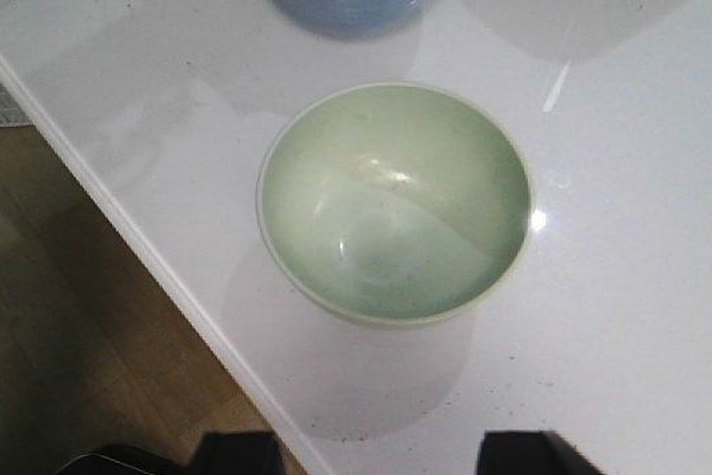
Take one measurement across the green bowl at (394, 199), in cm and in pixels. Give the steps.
Real size ≈ 12.6 cm
Edges: (297, 116), (489, 288)
Apparent size = √((489 - 297)² + (288 - 116)²) = 258 px
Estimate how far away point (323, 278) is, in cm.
34.5
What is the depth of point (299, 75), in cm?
43.1
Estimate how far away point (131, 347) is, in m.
1.28
